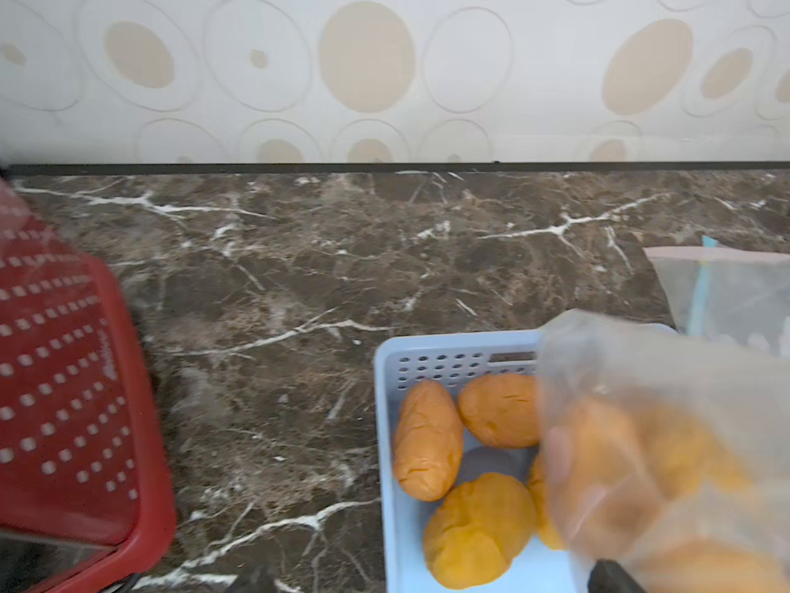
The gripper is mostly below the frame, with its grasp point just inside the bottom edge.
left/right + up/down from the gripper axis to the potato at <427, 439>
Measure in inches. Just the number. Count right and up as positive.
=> -0.2, -4.2
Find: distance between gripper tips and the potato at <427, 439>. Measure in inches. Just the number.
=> 8.4
